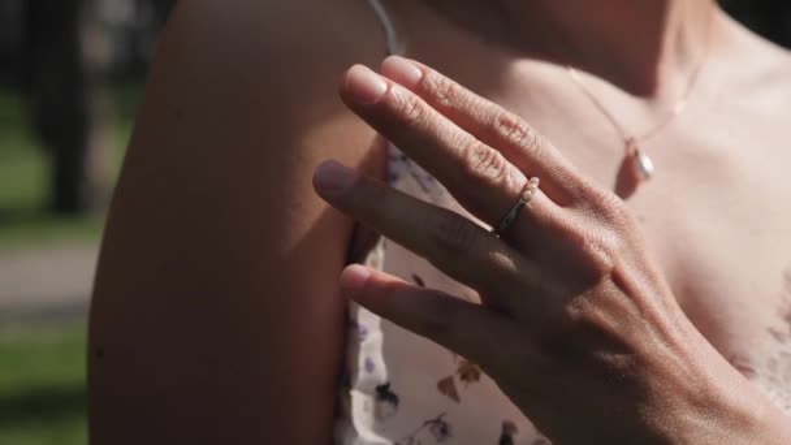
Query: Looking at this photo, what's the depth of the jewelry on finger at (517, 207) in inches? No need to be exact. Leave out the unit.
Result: 21
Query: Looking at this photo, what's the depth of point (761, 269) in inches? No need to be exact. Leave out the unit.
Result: 25
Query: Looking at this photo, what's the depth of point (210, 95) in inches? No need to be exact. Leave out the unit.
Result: 22
